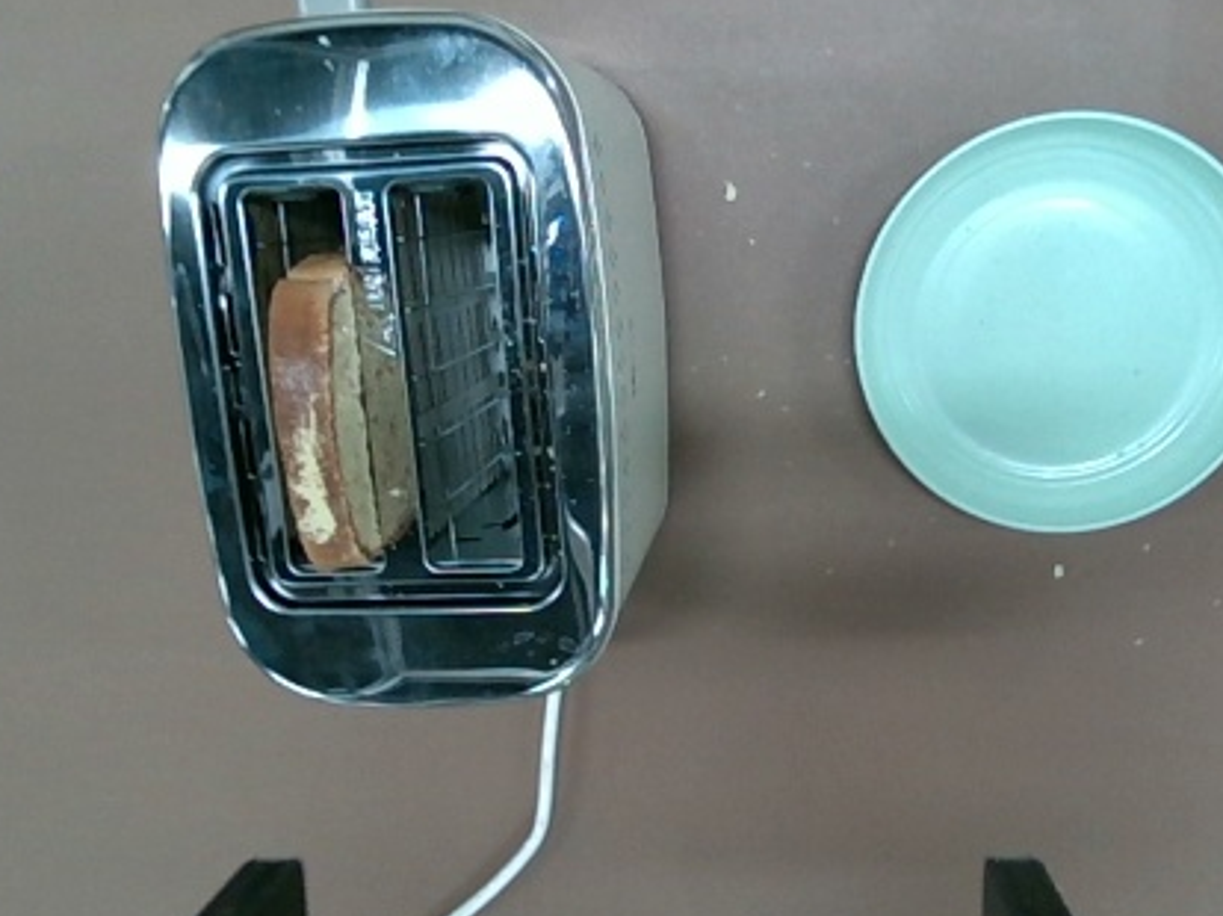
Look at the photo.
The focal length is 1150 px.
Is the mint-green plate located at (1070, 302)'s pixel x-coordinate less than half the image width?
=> no
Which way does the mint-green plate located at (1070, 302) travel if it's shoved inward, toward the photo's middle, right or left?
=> left
